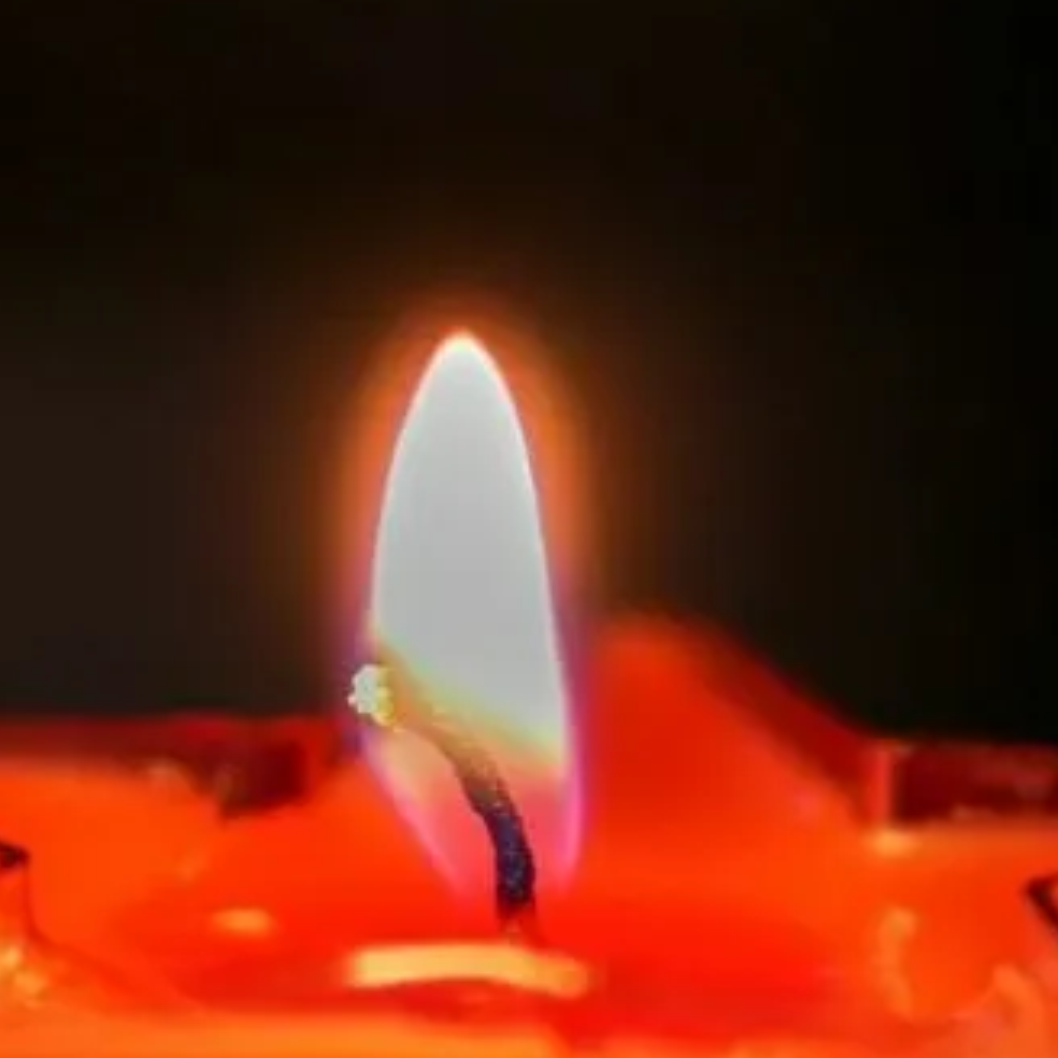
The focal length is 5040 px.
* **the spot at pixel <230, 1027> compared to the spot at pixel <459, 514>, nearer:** spot at pixel <230, 1027>
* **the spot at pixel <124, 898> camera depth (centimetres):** 17.2
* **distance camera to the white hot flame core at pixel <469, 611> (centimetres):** 17.0
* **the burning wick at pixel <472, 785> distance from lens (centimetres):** 16.3
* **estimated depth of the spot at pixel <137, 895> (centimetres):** 17.2
